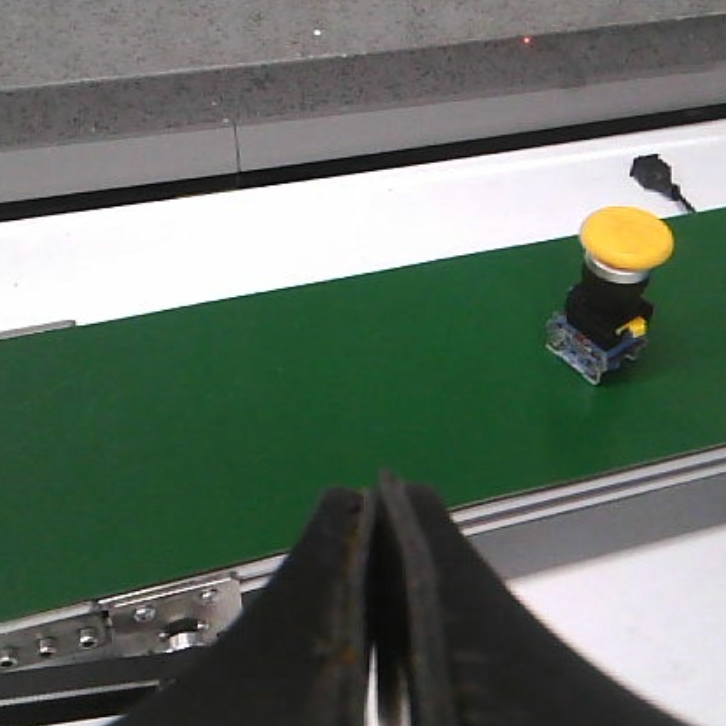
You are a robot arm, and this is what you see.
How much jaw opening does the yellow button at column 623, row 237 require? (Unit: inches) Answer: 1.4 in.
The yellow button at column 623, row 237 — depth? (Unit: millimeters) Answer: 358 mm.
